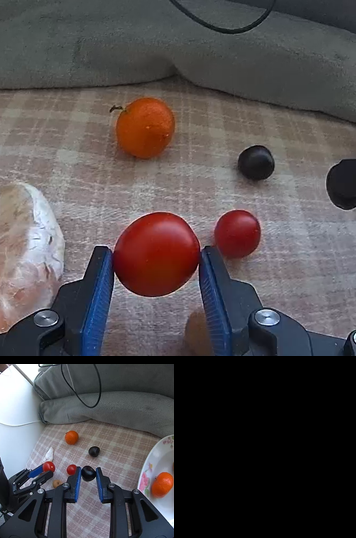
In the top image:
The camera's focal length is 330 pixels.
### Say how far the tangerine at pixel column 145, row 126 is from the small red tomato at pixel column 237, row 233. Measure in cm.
7.8 centimeters.

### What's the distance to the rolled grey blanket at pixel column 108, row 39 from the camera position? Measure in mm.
224 millimeters.

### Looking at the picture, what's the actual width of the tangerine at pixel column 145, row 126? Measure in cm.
3.4 centimeters.

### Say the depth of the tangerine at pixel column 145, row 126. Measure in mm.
186 millimeters.

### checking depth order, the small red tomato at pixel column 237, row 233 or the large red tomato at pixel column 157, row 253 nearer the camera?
The large red tomato.

